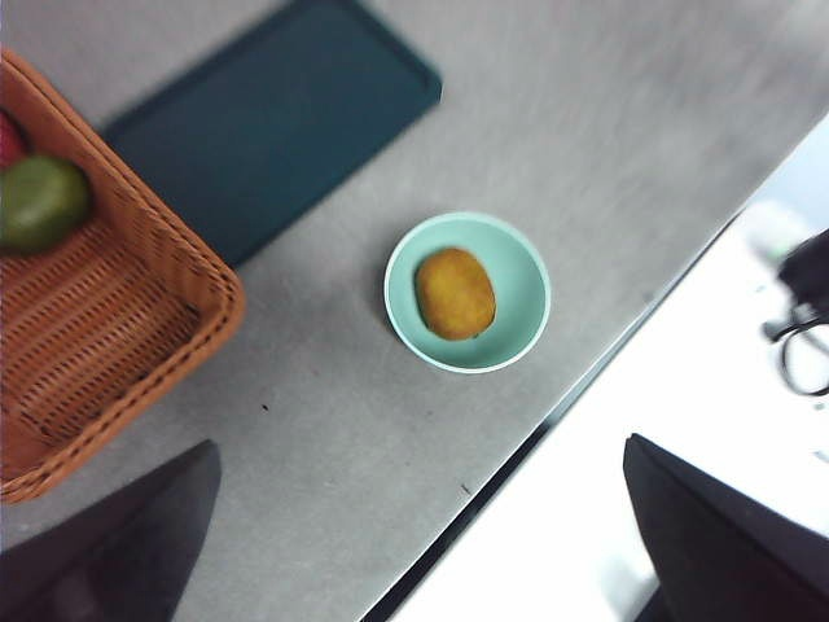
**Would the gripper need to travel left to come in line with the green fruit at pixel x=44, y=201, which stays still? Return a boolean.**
true

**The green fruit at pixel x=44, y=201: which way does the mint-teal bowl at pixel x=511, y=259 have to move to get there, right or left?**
left

